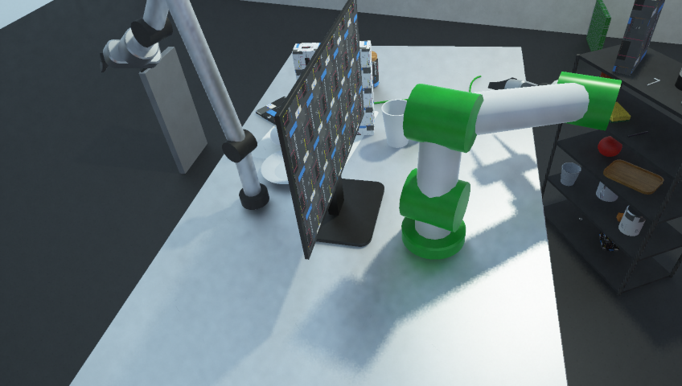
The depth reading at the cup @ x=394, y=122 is 1236 millimeters.
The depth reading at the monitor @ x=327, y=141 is 917 millimeters.
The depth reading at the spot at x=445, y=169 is 873 millimeters.
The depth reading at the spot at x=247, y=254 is 1050 millimeters.
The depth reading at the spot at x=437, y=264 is 979 millimeters.
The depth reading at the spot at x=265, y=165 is 1269 millimeters.
